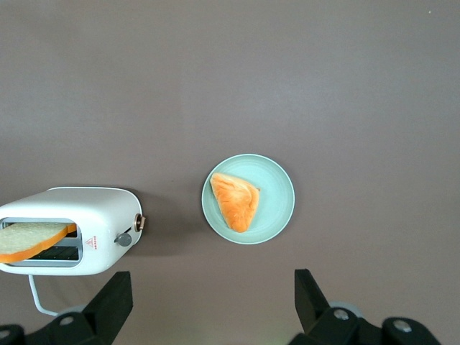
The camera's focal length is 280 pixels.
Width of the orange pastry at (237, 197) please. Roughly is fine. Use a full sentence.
The breadth of the orange pastry at (237, 197) is about 9 centimeters.
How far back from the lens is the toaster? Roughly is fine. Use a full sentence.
Measured from the camera, the toaster is 48 centimeters away.
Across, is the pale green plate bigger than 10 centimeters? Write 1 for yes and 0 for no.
1
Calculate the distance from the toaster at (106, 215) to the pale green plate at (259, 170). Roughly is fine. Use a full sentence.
The distance from the toaster at (106, 215) to the pale green plate at (259, 170) is 32 centimeters.
